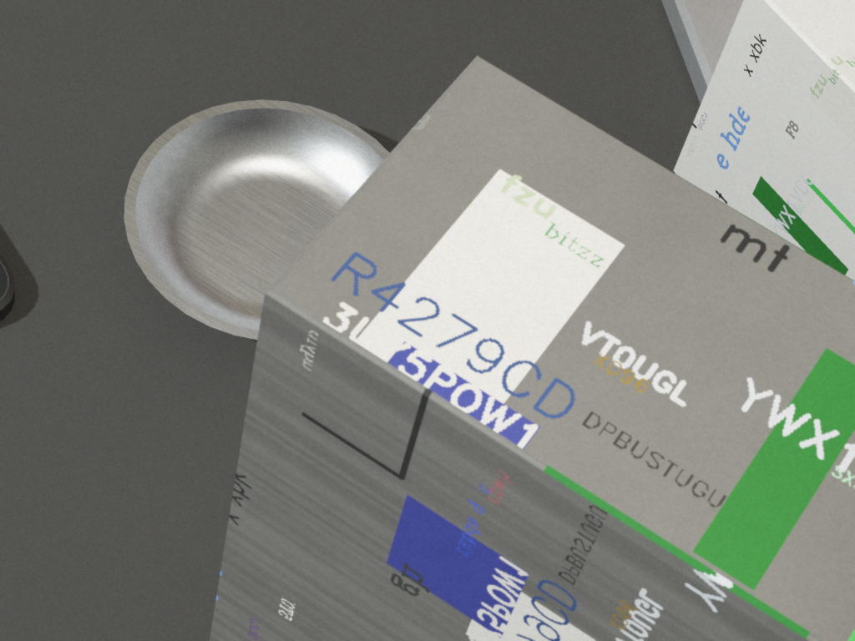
How far into the scene is the bowl near (240, 202), counting from the camera?
1) 225.0 centimeters
2) 114.0 centimeters
3) 57.8 centimeters
3)
Let me know the depth of the point at (470, 612).
1) 47.6 centimeters
2) 33.7 centimeters
2)
Tell me the distance from the viewpoint to the point at (569, 290).
1) 46.1 centimeters
2) 31.3 centimeters
3) 67.8 centimeters
4) 21.3 centimeters
2)
Determine whether the point at (719, 2) or the point at (213, 536) is closer to the camera.
1) the point at (213, 536)
2) the point at (719, 2)
1)
Say the depth of the point at (580, 187).
1) 15.0 centimeters
2) 69.9 centimeters
3) 32.4 centimeters
4) 7.0 centimeters
3)
